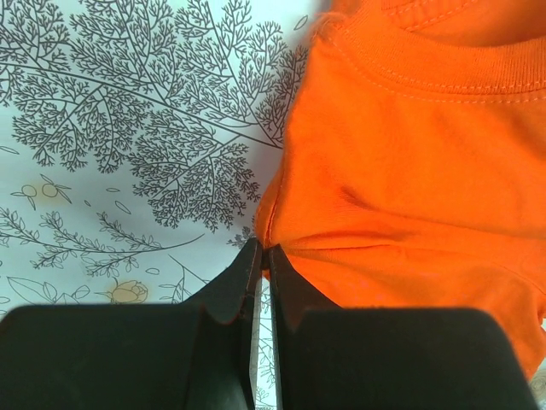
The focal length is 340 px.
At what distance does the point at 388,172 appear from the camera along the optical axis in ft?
0.520

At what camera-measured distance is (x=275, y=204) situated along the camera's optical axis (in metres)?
0.150

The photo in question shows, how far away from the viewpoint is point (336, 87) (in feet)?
0.466

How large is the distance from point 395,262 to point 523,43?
112 mm

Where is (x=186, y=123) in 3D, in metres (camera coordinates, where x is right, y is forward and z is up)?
(-0.036, 0.150, 0.038)

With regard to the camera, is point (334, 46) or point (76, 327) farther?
point (334, 46)

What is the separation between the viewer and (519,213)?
0.578 ft

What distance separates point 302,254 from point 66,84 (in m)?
0.129

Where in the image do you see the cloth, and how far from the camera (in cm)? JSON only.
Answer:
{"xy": [409, 171], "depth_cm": 15.9}

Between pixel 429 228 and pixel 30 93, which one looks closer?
pixel 30 93

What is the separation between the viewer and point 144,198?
0.162 meters

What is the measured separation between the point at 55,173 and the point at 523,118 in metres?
0.218

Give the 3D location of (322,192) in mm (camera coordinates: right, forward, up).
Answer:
(26, 155, 7)

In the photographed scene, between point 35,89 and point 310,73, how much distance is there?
0.115 m

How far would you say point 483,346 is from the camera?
0.102ft

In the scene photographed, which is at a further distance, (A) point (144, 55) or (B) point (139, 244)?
(B) point (139, 244)

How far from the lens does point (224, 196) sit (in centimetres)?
16.7

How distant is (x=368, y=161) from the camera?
0.155 meters
